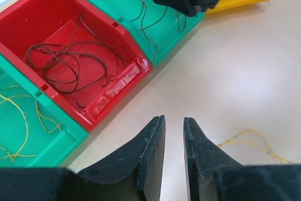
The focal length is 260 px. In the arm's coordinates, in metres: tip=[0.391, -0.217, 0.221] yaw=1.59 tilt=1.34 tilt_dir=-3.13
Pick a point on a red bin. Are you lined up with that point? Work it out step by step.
Red bin: pixel (9, 22)
Spot straight below the gripper: (176, 175)
Gap right in the picture ≈ -0.215 m
Gap up in the picture ≈ 0.174 m
Picture right, in the arm's axes = (cos(yaw), sin(yaw)) = (cos(1.59), sin(1.59)) = (-0.019, 1.000)
Picture up, in the arm's axes = (-sin(yaw), cos(yaw)) = (-1.000, -0.019)
Move = gap right · picture right + gap up · picture up = -0.215 · (-0.019, 1.000) + 0.174 · (-1.000, -0.019) = (-0.170, -0.218) m
New position = tip + move = (0.391, -0.217) + (-0.170, -0.218) = (0.221, -0.435) m
Distance to move = √((-0.170)² + (-0.218)²) = 0.276 m
Lined up (within 0.02 m)? 0.276 ≥ 0.02, so no
